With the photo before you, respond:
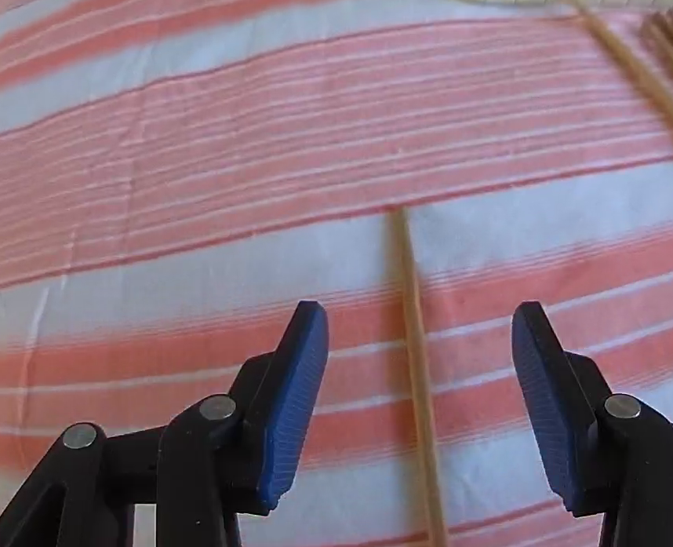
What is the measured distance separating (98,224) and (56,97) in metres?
0.08

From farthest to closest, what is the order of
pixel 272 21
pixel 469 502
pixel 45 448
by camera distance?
pixel 272 21, pixel 45 448, pixel 469 502

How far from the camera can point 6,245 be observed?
18.2 cm

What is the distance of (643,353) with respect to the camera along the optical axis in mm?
136

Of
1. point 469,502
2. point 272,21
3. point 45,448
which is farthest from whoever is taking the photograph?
point 272,21

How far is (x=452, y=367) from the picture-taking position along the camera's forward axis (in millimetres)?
146

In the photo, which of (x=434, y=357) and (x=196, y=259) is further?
(x=196, y=259)

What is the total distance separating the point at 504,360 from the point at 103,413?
139 mm

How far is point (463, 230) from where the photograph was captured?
0.16 meters

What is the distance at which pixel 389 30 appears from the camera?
18.5 centimetres

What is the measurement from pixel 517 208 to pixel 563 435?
0.326 feet

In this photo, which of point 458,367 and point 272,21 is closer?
point 458,367

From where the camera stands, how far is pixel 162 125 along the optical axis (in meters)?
0.19

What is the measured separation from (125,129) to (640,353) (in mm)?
216

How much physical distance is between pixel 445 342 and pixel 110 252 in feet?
0.41

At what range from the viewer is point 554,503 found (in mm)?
128

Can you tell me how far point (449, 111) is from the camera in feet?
0.56

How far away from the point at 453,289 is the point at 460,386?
0.03m

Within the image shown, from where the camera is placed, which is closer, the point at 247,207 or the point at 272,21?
the point at 247,207

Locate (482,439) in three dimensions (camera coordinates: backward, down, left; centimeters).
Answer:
(-13.8, 5.2, -4.2)

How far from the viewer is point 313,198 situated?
0.17 m

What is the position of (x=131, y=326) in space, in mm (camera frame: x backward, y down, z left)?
(-164, 21, 74)

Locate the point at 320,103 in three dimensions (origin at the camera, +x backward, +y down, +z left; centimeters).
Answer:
(-17.8, -6.4, 0.7)
